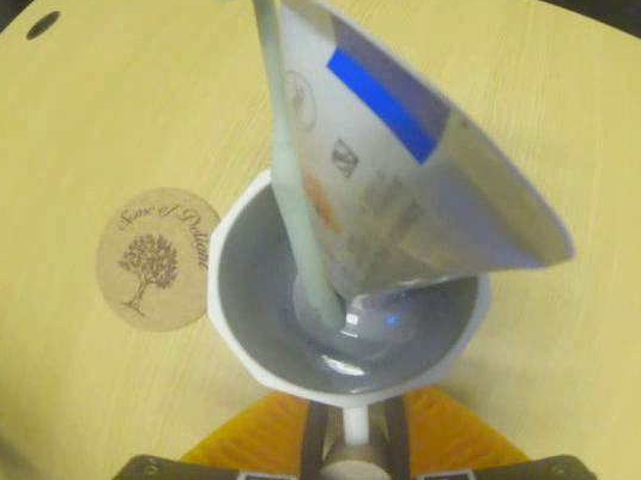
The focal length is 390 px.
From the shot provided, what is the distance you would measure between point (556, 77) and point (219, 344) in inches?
11.41

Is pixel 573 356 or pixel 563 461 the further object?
pixel 573 356

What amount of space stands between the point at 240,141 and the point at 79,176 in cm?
12.9

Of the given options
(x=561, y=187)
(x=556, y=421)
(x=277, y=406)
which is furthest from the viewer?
(x=561, y=187)

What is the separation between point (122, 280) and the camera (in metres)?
0.215

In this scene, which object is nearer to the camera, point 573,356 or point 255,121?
point 573,356

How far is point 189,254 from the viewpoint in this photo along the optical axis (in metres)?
0.212

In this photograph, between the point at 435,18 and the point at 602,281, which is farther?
the point at 435,18

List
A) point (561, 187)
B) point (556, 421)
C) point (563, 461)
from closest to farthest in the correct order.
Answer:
1. point (563, 461)
2. point (556, 421)
3. point (561, 187)

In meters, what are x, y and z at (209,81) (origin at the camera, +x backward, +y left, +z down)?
(-0.256, 0.081, -0.129)

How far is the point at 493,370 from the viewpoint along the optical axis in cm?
16.9

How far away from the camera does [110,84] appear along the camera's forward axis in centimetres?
27.5

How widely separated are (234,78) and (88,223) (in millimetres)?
152

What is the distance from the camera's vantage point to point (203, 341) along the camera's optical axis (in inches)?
7.80

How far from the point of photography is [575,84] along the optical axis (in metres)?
0.214

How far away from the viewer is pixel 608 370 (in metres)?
0.155

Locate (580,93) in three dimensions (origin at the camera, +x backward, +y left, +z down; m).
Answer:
(-0.211, -0.177, -0.114)

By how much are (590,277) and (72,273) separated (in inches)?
12.24

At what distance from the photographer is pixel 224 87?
0.251 metres

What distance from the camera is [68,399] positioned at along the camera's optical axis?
0.197 meters

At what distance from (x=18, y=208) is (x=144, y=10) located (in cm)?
25.3

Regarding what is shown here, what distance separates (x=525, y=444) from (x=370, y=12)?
0.345 metres

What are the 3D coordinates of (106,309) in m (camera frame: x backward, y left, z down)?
(-0.212, 0.131, 0.048)
